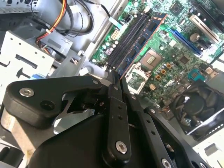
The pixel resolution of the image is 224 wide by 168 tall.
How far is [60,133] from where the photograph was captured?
0.064 metres

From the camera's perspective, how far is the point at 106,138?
0.214 ft

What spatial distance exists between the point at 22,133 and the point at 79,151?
2.7cm

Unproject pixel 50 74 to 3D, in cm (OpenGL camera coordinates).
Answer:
(-9.5, 1.5, -21.2)

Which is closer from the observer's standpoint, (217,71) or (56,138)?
(56,138)

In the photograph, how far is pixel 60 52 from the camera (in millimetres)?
279

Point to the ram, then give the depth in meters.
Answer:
(141,43), 0.143 meters

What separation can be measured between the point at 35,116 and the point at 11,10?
23.1cm

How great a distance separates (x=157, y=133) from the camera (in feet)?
0.273

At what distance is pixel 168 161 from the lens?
6.5cm

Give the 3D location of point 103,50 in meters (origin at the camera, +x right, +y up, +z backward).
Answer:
(-0.018, 0.078, -0.321)

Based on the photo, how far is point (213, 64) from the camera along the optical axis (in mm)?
332

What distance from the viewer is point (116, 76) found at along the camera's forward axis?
147mm

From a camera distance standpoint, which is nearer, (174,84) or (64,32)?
(64,32)

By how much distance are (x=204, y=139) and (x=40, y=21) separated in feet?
1.233

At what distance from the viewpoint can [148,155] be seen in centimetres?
6.8

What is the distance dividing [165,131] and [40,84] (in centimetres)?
8.7

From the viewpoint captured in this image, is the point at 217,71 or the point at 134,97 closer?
the point at 134,97
